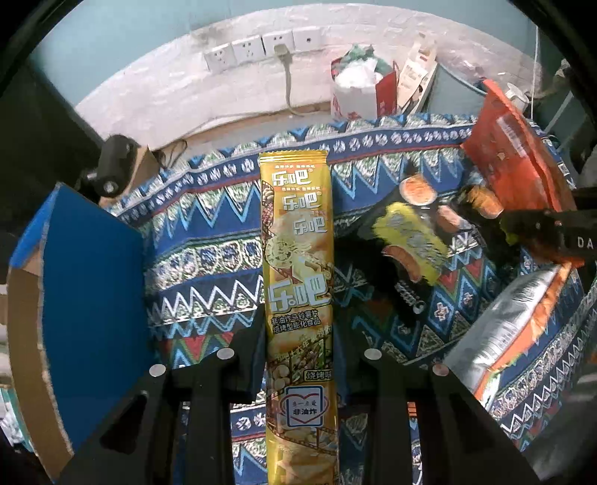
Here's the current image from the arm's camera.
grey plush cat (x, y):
grey plush cat not found
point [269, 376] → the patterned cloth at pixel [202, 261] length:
11 cm
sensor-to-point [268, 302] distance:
10 cm
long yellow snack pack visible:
yes
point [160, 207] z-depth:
19 cm
